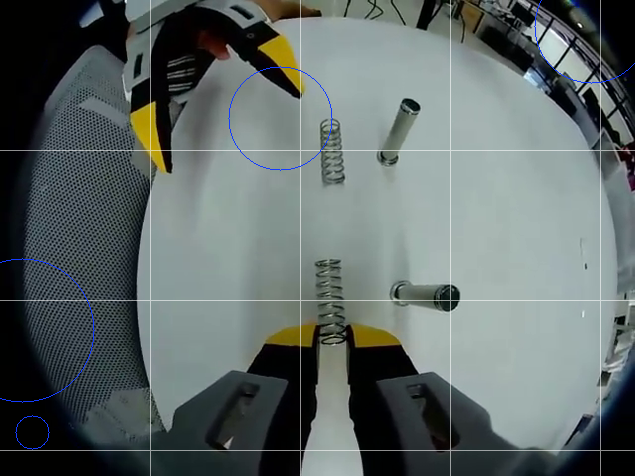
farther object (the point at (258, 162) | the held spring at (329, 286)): the point at (258, 162)
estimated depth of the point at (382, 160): 15.0 cm
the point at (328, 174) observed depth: 14.7 cm
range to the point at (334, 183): 14.5 cm
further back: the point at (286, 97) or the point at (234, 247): the point at (286, 97)
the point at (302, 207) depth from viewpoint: 14.1 cm
